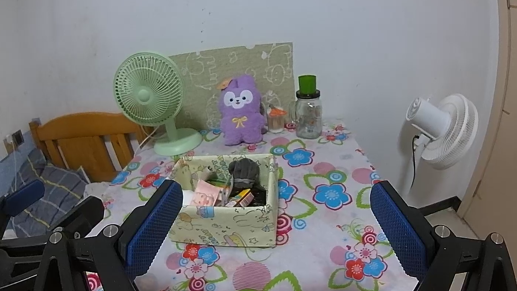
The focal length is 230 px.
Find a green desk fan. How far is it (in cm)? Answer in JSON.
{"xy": [147, 82], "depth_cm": 52.3}
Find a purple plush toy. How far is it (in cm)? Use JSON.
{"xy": [241, 123], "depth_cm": 66.7}
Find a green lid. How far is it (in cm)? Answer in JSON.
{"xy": [307, 82], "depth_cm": 63.1}
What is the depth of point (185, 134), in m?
0.718
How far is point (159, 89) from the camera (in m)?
0.538
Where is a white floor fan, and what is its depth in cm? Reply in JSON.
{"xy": [448, 126], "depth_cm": 61.5}
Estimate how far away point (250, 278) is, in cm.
27.6
